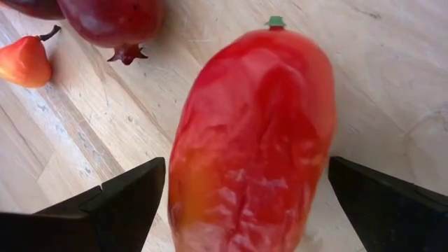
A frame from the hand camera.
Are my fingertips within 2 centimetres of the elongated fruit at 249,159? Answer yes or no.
No
